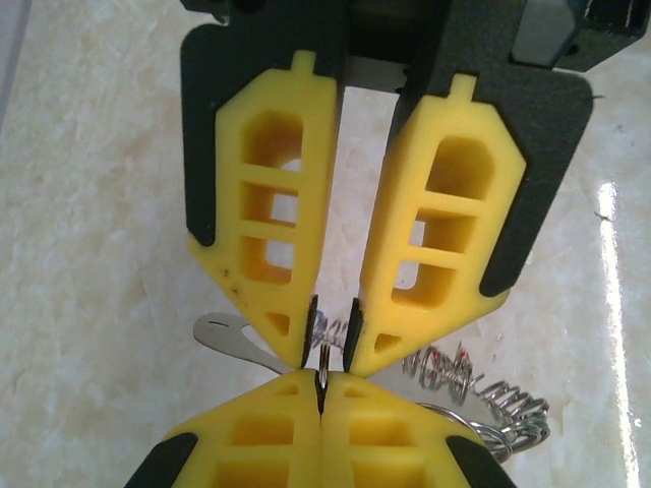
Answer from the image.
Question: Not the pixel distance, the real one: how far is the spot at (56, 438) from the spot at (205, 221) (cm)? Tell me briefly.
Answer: The spot at (56, 438) and the spot at (205, 221) sit about 43.1 centimetres from each other.

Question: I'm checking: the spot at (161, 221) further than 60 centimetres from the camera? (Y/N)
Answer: N

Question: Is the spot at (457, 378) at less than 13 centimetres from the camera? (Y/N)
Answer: N

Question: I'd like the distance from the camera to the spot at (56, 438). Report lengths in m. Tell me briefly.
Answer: The range from the camera to the spot at (56, 438) is 0.385 metres.

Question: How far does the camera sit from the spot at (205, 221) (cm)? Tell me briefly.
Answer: The spot at (205, 221) sits 7.8 centimetres from the camera.

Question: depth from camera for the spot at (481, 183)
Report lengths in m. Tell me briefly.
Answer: In this image, the depth of the spot at (481, 183) is roughly 0.073 metres.

